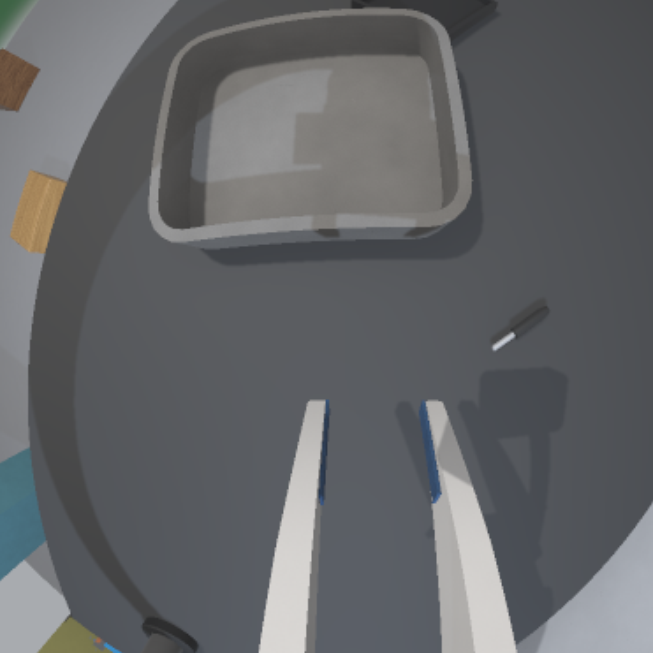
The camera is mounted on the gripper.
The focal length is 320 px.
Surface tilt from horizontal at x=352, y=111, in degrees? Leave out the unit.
0
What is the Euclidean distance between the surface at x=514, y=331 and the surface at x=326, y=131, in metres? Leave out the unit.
0.179
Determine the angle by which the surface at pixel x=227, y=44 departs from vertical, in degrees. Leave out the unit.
0
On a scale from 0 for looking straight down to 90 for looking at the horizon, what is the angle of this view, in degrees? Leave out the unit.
10
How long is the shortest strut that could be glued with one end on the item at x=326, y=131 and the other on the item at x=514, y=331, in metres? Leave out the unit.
0.079
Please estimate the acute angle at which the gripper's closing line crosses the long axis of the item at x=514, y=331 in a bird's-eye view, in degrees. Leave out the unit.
34
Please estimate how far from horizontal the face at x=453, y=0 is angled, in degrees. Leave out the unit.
0
